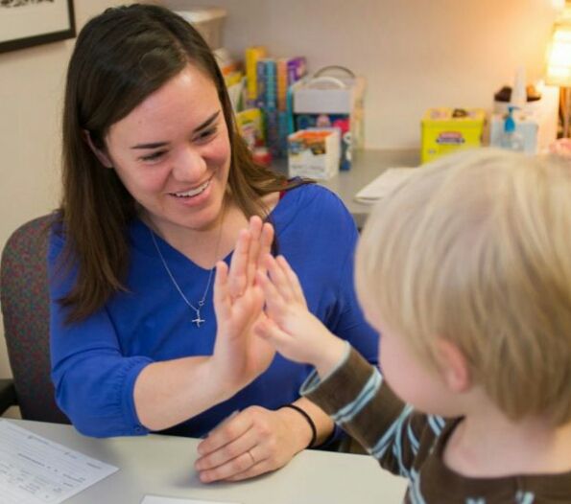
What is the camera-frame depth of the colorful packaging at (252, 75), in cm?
268.8
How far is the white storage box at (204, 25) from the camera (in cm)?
265.2
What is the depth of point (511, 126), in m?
2.301
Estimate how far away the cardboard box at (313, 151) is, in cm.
240.6
